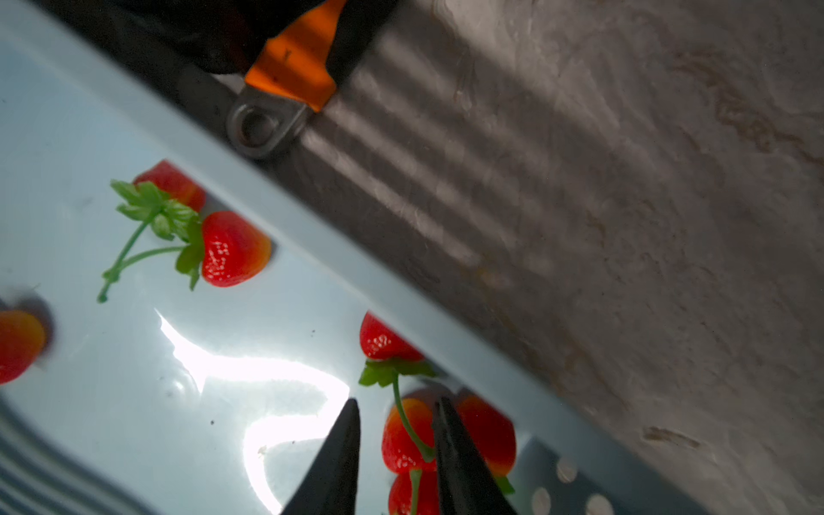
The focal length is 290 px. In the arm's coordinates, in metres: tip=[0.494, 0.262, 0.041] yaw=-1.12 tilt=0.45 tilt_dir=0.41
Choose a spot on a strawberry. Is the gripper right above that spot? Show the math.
Strawberry: at (238, 247)
Going straight down, the gripper lands at: (402, 387)
Error right in the picture ≈ -0.061 m
Error up in the picture ≈ 0.052 m
Picture right, in the arm's axes = (cos(yaw), sin(yaw)) = (cos(-1.12), sin(-1.12)) = (0.436, -0.900)
Picture up, in the arm's axes = (-sin(yaw), cos(yaw)) = (0.900, 0.436)
Move = error right × picture right + error up × picture up = -0.061 × (0.436, -0.900) + 0.052 × (0.900, 0.436) = (0.020, 0.078) m
Goal = tip + move = (0.494, 0.262) + (0.020, 0.078) = (0.514, 0.340) m
Distance to move = √(0.020² + 0.078²) = 0.081 m
Lined up (within 0.02 m)? 0.081 ≥ 0.02, so no
